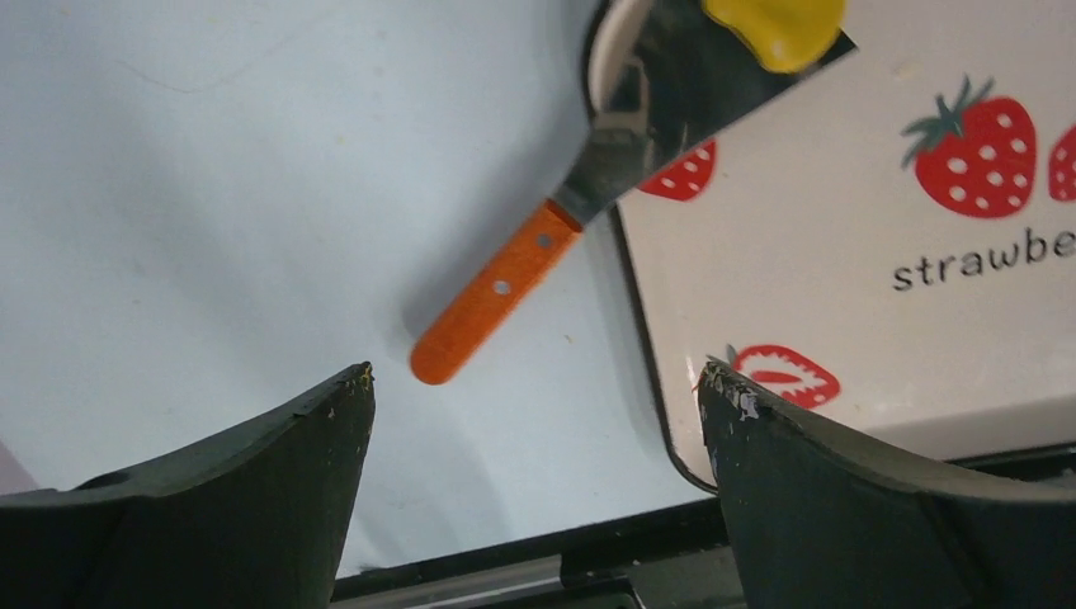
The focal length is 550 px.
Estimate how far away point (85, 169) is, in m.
0.28
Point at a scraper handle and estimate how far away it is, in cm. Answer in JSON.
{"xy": [517, 269], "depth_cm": 25.3}
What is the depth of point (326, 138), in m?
0.26
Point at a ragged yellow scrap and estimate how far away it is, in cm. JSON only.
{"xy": [789, 28], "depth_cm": 20.4}
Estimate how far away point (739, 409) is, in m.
0.12
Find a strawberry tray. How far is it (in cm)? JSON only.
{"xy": [857, 269], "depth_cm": 25.8}
